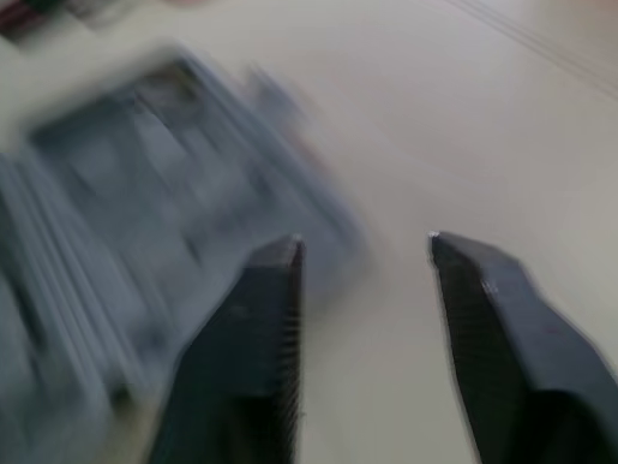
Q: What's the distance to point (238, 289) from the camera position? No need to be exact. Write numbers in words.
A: seven centimetres
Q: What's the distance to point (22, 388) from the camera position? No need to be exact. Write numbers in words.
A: twenty-two centimetres
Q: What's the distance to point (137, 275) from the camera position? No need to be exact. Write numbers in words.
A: twenty-five centimetres
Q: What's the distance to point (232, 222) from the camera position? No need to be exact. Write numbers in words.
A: twenty-six centimetres
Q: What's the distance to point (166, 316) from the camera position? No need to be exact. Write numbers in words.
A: twenty-three centimetres
